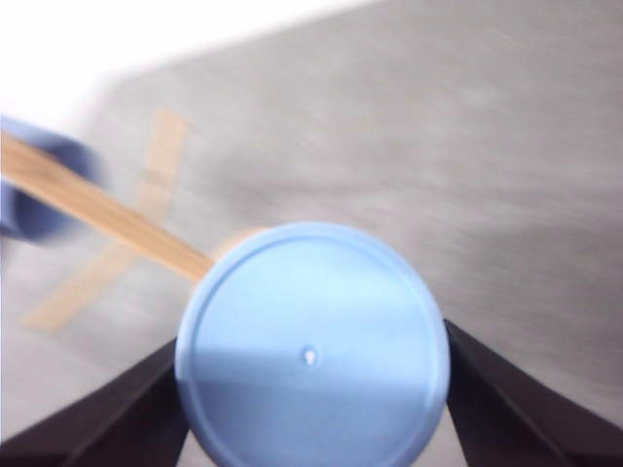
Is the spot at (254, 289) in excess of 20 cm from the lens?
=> no
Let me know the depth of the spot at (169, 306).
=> 51.8 cm
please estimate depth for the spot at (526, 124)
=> 37.2 cm
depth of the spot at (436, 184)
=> 39.3 cm
